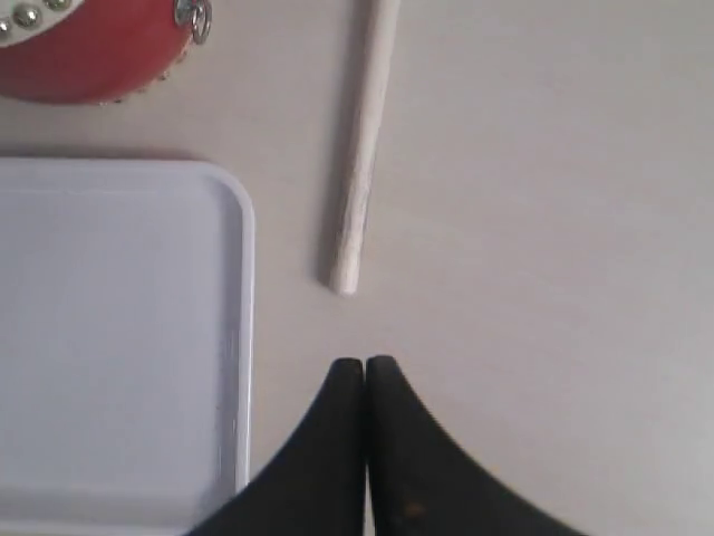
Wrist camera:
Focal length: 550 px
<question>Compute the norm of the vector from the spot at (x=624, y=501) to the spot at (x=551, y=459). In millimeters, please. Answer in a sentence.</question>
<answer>The actual distance between the spot at (x=624, y=501) and the spot at (x=551, y=459) is close to 43 mm.</answer>
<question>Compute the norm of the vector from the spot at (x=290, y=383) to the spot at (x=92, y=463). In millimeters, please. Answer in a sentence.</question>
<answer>The actual distance between the spot at (x=290, y=383) and the spot at (x=92, y=463) is close to 116 mm.</answer>
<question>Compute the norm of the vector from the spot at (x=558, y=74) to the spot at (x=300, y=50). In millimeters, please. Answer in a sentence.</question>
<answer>The actual distance between the spot at (x=558, y=74) and the spot at (x=300, y=50) is close to 137 mm.</answer>
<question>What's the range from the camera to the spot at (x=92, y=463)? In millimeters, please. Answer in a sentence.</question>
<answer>As far as I can tell, the spot at (x=92, y=463) is 299 mm from the camera.</answer>
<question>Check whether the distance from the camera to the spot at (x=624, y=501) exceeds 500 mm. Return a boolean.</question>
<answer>False</answer>
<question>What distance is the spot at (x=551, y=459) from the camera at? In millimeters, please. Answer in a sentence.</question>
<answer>Along the camera's viewing axis, the spot at (x=551, y=459) is 290 mm out.</answer>
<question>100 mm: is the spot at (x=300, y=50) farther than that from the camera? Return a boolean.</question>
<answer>True</answer>
